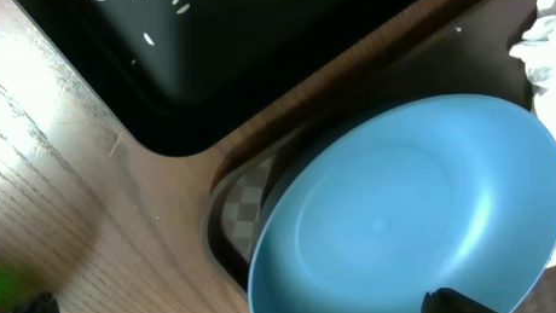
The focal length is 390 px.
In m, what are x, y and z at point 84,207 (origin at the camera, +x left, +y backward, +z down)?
(0.112, -0.215, 0.029)

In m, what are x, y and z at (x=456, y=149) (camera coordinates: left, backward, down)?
(-0.113, -0.264, -0.004)

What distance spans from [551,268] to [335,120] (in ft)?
0.872

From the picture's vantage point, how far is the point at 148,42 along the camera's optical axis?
19.2 cm

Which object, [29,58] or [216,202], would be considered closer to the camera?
[29,58]

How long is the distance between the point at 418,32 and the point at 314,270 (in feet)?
0.539

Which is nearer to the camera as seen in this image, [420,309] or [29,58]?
[29,58]

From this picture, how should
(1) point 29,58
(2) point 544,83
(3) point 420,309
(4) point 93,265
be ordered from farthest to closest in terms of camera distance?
(3) point 420,309 → (2) point 544,83 → (4) point 93,265 → (1) point 29,58

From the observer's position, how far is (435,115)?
0.239 m

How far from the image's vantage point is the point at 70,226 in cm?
21.6

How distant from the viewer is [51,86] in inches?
7.36

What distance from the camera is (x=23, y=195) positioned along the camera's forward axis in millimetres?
202

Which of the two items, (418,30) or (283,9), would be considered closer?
(283,9)

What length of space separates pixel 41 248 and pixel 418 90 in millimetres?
245

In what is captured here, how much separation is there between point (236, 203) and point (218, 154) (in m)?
0.035

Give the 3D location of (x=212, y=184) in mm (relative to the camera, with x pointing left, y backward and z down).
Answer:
(40, -234, 17)

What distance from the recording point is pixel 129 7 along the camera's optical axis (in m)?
0.184

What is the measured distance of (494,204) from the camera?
0.910 ft

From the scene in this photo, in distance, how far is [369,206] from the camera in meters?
0.268

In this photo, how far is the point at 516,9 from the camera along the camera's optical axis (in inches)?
9.80

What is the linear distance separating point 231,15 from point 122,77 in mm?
63

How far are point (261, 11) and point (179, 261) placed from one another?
15.9cm

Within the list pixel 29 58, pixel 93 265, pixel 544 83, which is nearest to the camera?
pixel 29 58
